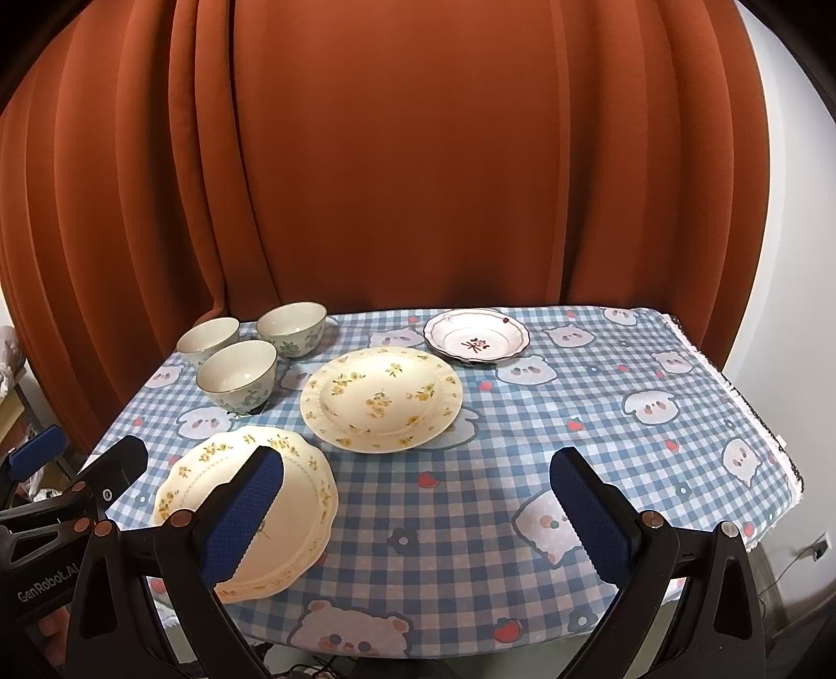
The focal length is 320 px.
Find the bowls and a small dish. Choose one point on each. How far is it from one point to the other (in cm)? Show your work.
Bowls: pixel (238, 374), depth ≈ 43.3 cm
Small dish: pixel (477, 340), depth ≈ 55.3 cm
Gap across the image ≈ 37.8 cm
Depth gap = 55.3 - 43.3 = 12.0 cm
Total distance = √(gap across the image² + depth gap²) = √(37.8² + 12.0²) = 39.7 cm
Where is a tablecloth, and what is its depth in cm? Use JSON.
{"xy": [627, 418], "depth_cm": 38.0}
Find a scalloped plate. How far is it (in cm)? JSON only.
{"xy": [303, 480], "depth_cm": 30.7}
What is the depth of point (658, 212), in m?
0.513
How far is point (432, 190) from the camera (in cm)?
52.2
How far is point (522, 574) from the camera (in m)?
0.228
